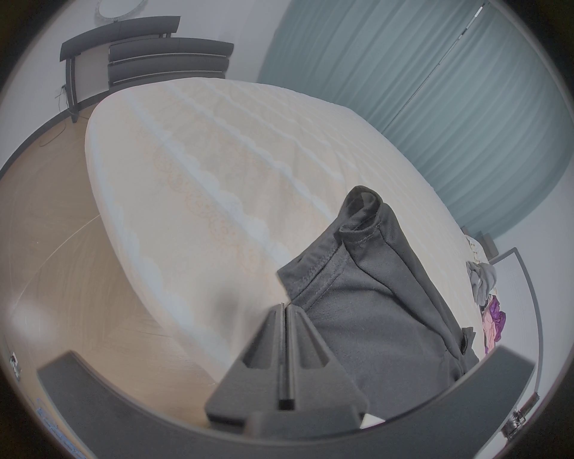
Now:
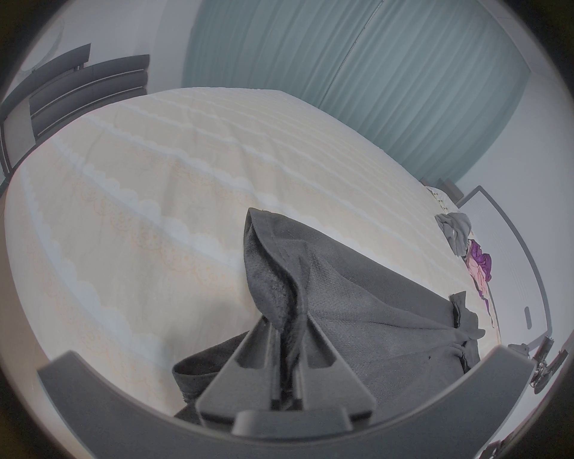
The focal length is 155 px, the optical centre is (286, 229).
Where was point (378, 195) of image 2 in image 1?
[424, 223]
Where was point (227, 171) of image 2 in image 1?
[329, 166]
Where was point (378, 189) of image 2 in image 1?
[424, 218]
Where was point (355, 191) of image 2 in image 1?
[407, 212]
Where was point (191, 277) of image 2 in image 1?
[313, 221]
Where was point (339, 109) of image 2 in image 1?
[400, 138]
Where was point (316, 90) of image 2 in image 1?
[382, 116]
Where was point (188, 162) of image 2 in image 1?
[303, 150]
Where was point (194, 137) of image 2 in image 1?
[302, 133]
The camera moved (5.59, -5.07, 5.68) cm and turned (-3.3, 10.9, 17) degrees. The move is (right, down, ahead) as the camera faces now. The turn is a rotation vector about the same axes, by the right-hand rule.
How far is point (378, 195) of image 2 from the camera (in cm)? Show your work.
In image 1: (424, 223)
Lens distortion: too large to triangulate
Estimated depth ≈ 30.7 cm
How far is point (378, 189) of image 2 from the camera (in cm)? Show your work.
In image 1: (424, 218)
Lens distortion: too large to triangulate
Estimated depth ≈ 33.6 cm
